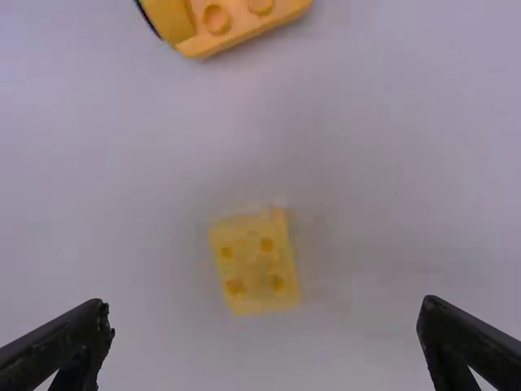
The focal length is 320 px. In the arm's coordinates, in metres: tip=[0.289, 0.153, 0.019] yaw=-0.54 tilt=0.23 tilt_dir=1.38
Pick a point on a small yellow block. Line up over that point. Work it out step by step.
Small yellow block: pixel (253, 261)
Where the gripper would land: (270, 265)
Offset right in the image ≈ -0.007 m
Offset up in the image ≈ 0.000 m
Image right, in the arm's axes = (cos(yaw), sin(yaw)) = (cos(-0.54), sin(-0.54)) = (0.858, -0.514)
Image up, in the arm's axes = (-sin(yaw), cos(yaw)) = (0.514, 0.858)
Move = offset right · image right + offset up · image up = -0.007 · (0.858, -0.514) + 0.000 · (0.514, 0.858) = (-0.006, 0.004) m
New position = tip + move = (0.289, 0.153) + (-0.006, 0.004) = (0.283, 0.157) m
Length of the move = √((-0.006)² + 0.004²) = 0.007 m
Already lined up (within 0.02 m)? 0.007 < 0.02, so yes
